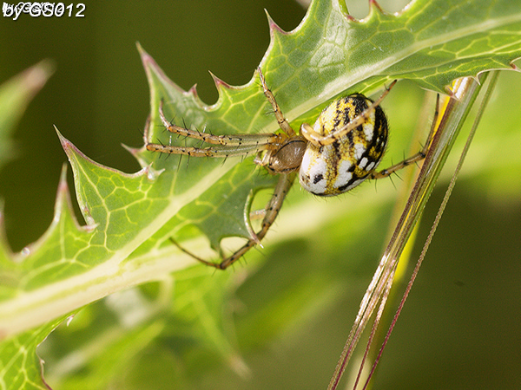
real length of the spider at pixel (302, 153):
14 millimetres
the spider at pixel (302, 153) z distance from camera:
37 millimetres
